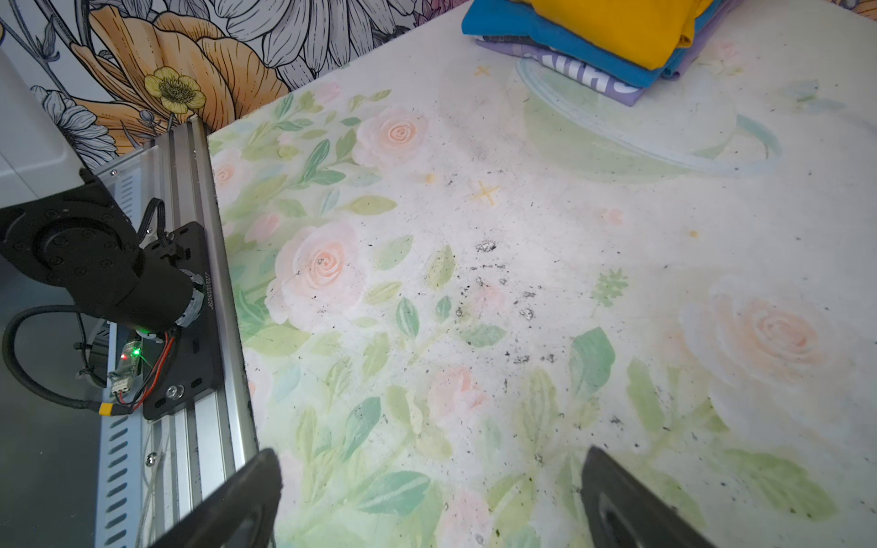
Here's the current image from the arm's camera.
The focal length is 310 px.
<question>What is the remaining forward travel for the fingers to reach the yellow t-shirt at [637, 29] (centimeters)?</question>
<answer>28.2 centimeters.</answer>
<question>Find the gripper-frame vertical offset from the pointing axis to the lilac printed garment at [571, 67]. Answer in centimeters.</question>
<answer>Up: 13.9 centimeters.</answer>
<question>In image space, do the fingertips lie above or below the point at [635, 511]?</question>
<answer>Above.</answer>
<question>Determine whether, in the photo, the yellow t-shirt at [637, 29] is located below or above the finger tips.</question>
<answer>Above.</answer>
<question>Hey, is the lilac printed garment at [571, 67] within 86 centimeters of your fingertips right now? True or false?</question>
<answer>True.</answer>
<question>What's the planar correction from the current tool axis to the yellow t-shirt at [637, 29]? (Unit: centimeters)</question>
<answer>Right: 19.1 centimeters, then up: 15.8 centimeters.</answer>
